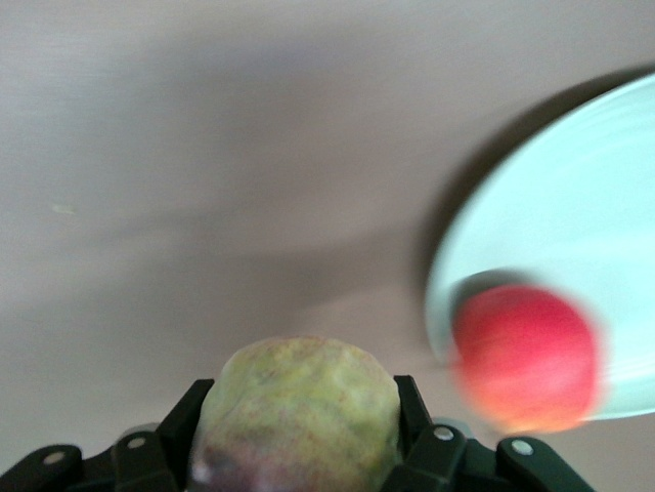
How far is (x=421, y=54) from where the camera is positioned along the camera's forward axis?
181 millimetres

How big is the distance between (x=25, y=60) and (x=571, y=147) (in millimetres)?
270

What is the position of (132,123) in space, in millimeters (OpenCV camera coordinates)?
(-102, -64, 204)

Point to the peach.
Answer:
(295, 415)

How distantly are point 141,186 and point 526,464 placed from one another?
0.715 feet

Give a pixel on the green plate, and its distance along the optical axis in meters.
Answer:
(573, 241), 0.225 meters

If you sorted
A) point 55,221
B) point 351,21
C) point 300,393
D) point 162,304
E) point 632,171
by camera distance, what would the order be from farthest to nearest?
point 162,304, point 55,221, point 632,171, point 351,21, point 300,393

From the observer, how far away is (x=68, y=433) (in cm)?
35.4

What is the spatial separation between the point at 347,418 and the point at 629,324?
9.26 inches

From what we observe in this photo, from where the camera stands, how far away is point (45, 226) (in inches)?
9.41

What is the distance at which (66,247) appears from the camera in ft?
0.81

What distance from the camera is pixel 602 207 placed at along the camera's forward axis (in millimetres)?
214

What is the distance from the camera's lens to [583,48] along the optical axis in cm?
17.7

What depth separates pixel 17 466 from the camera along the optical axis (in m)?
0.10

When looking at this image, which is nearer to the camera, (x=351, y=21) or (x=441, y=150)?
(x=351, y=21)

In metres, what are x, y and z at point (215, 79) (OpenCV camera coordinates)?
(-0.055, -0.081, 0.191)

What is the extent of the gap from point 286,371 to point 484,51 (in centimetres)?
16.3

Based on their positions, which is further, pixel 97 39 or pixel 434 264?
pixel 434 264

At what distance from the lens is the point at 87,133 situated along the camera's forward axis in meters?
0.21
